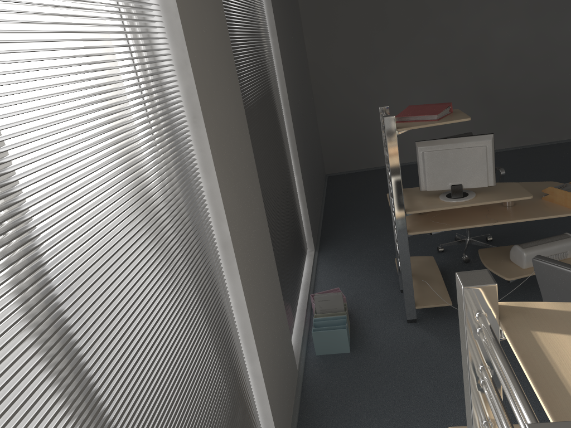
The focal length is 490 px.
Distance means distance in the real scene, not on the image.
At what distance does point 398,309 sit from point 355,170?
4350 mm

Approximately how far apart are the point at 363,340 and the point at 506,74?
17.9 feet

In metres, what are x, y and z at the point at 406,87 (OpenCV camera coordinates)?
(1.84, -1.93, 7.51)

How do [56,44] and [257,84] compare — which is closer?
[56,44]

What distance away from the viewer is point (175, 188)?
5.87 ft

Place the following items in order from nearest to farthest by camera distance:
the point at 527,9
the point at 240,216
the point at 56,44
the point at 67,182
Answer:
the point at 67,182 < the point at 56,44 < the point at 240,216 < the point at 527,9

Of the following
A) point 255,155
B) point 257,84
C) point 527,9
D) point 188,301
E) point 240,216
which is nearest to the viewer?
point 188,301

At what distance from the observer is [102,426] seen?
1.15m

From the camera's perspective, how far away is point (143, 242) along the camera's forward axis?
148 cm

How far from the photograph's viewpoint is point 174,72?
6.45ft

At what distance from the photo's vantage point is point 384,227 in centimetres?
561

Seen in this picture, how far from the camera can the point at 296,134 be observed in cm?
497

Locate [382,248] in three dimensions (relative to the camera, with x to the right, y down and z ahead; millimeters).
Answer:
(991, 357, 5068)

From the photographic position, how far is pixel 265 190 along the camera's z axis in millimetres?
3430

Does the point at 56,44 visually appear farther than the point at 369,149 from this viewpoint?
No

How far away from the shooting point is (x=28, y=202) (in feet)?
3.33

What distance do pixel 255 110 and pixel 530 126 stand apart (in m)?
5.68

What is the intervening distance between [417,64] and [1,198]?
23.8 feet

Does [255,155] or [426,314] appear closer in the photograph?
[255,155]

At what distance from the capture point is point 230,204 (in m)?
2.25

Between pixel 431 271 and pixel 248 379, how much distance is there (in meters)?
2.27

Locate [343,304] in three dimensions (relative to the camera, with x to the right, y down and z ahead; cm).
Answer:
(43, 68, 370)

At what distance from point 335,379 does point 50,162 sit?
8.63ft
